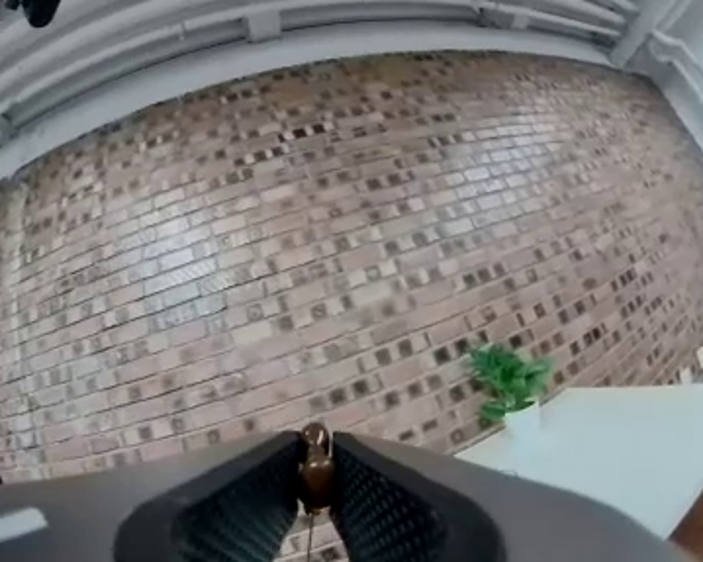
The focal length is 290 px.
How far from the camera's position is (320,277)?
2.860 ft

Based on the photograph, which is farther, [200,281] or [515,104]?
[515,104]

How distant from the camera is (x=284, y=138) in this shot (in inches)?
39.87

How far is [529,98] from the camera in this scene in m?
1.30

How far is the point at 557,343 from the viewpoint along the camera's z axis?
91.8cm

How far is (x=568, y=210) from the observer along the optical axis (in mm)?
1101

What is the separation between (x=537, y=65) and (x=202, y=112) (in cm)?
189.3

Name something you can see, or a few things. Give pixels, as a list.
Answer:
- thin spoon [314,472]

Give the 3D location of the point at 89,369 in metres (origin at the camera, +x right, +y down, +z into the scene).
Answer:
(-0.797, 0.271, 0.684)

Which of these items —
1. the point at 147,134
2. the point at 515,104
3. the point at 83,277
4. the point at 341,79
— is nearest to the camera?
the point at 83,277

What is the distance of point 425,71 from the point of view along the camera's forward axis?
1242mm

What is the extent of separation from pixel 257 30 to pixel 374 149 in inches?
35.66

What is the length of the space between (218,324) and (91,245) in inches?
22.43

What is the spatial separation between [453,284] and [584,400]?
53.4 centimetres

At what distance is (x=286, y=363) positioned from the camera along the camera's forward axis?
2.576 feet

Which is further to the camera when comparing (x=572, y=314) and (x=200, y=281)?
(x=572, y=314)

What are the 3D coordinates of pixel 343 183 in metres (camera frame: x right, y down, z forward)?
(-0.023, -0.333, 0.982)

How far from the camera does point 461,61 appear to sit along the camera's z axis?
1317 mm
